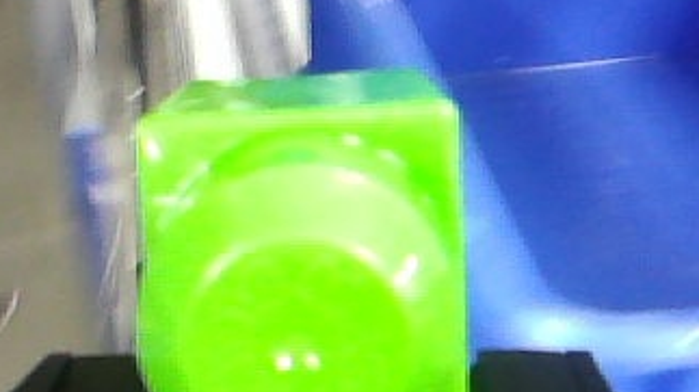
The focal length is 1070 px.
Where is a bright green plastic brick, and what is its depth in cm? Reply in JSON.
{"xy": [304, 284], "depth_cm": 9.9}
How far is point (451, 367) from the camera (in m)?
0.104
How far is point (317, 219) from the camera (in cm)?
10.0
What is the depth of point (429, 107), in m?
0.108
